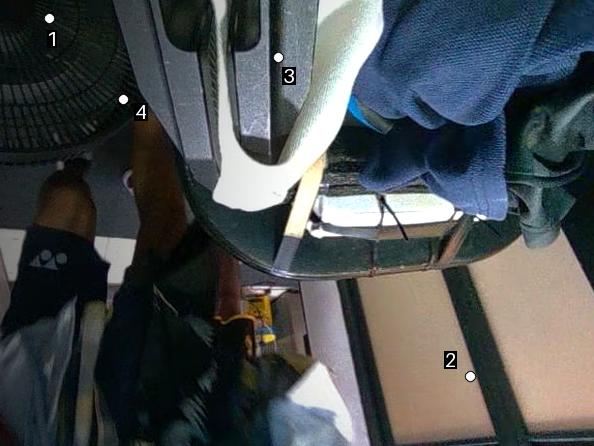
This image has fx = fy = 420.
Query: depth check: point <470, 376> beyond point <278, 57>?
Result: yes
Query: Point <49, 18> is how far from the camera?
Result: 432 millimetres
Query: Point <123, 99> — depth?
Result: 471 millimetres
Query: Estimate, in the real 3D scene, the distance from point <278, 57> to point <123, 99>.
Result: 459 millimetres
